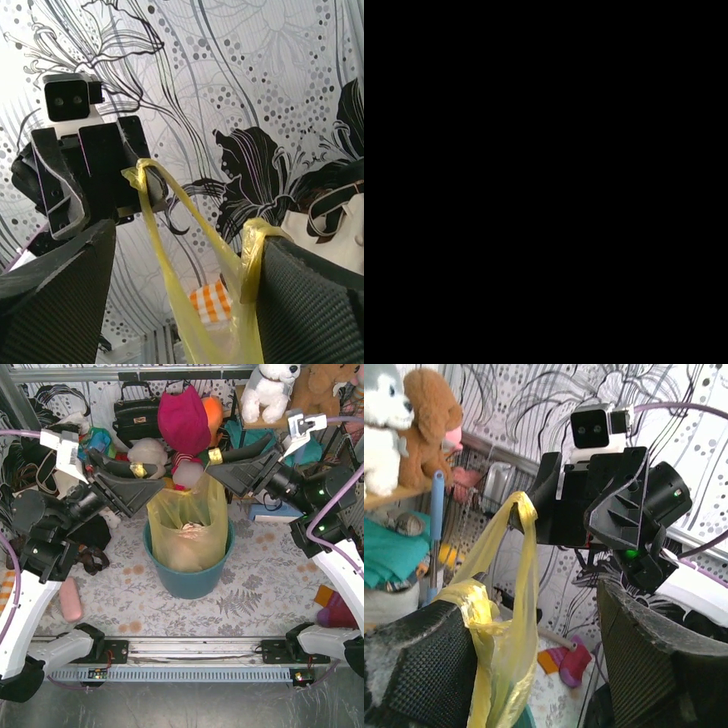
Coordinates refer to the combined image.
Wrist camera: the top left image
Could you work out the distance between the point at (290,293) and the point at (352,146), in centimeters?
=> 91.3 cm
Which has the larger depth value, the handle seen at (252,233) or the point at (313,26)?
=> the point at (313,26)
whether the point at (317,283) is farther from the viewer than the point at (137,253)
(Y/N)
=> N
Can you tell how far the point at (120,54) is from the camera, in centimeters?
=> 71.6 cm
Looking at this photo, what's the depth of the point at (352,146), in centimeters?
=> 87.9 cm
Let me know whether the point at (257,27) is farther from the camera than 120 cm. (Y/N)
=> N
Estimate the distance between the camera and the point at (290,293). (in centimeters)
=> 8.7 cm
How far from the point at (137,253) is the handle seen at (252,233), in centimeters?
=> 78.3 cm
